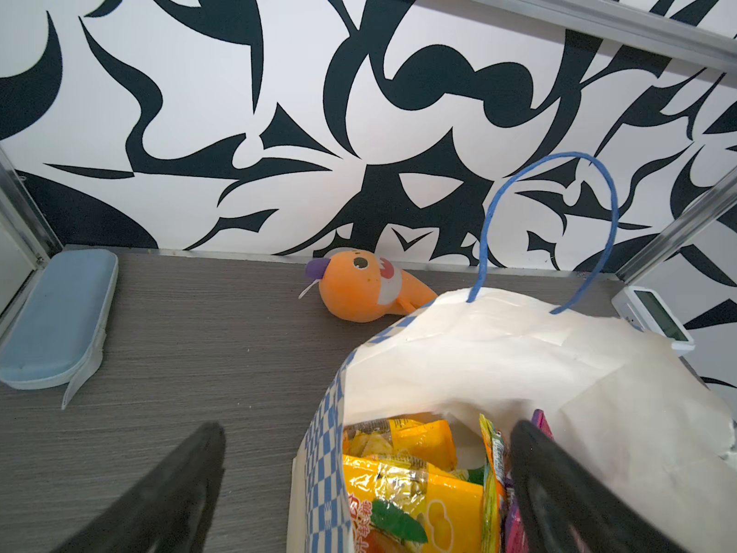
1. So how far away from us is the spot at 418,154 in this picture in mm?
479 mm
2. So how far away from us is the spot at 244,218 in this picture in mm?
507 mm
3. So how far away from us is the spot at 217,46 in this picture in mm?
338 mm
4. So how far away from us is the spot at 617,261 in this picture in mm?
767 mm
